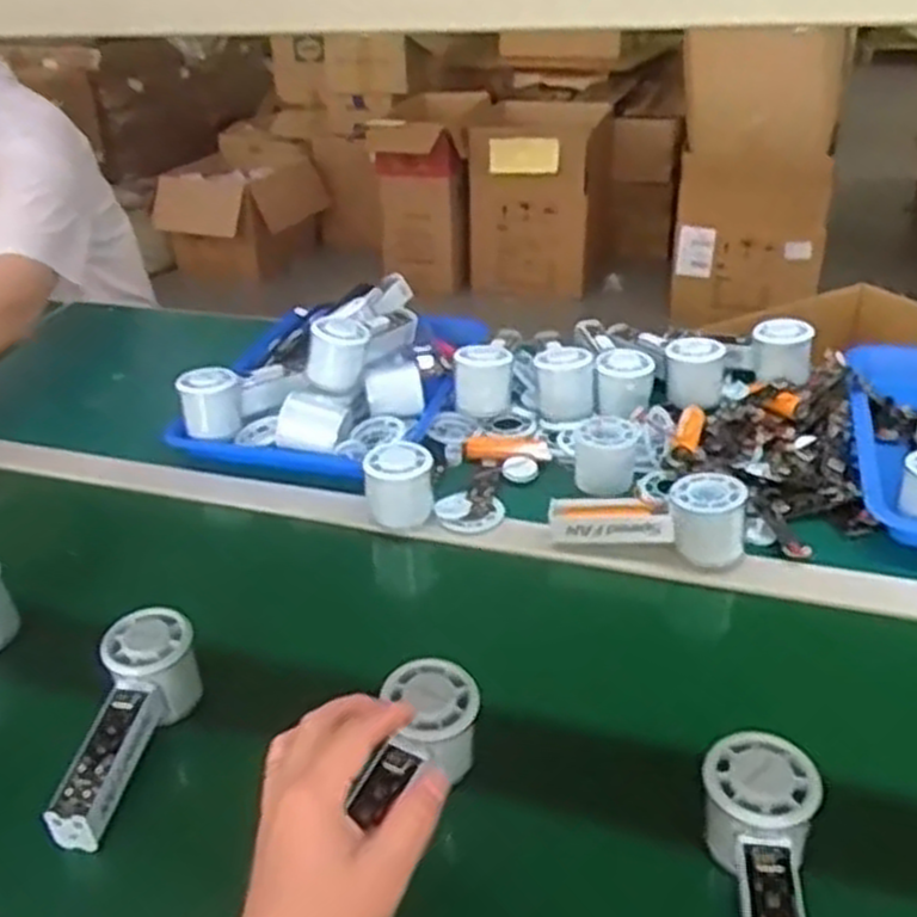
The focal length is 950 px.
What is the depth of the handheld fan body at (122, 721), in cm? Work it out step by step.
Opposite edges: (171, 608), (89, 853)
Actual span: about 16.2 cm
Apparent span = sqrt((171 - 89)^2 + (853 - 608)^2) = 258 px
Depth = focal length * actual span / apparent span = 950 * 16.2 / 258 = 59.7 cm
